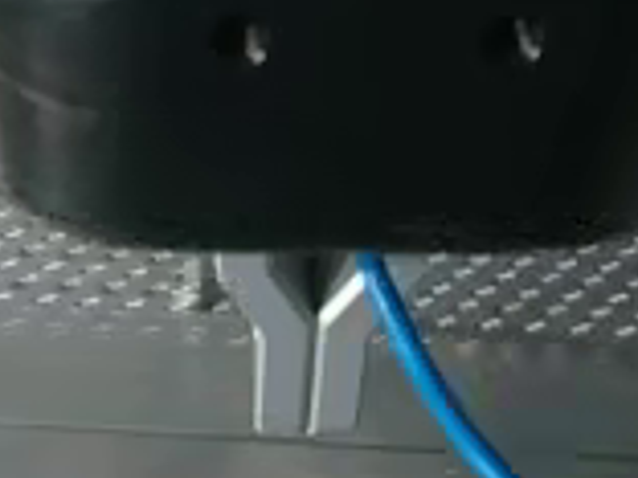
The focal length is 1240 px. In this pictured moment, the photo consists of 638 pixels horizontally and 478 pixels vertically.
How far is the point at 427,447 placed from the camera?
51.1cm

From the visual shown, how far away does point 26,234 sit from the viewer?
57.7cm

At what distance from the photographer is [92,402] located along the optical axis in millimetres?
511

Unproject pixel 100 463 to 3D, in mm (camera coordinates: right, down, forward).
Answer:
(-88, 90, 489)

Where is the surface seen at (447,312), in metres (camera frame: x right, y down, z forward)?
(0.058, 0.033, 0.567)

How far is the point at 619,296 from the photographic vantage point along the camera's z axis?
23.00 inches

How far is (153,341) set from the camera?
538mm

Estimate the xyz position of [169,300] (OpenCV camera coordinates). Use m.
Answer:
(-0.067, 0.027, 0.556)

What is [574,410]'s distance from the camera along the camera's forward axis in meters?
0.533

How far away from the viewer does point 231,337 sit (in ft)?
1.786

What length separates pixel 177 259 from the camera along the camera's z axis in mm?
575

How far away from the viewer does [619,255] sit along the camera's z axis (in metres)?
0.604
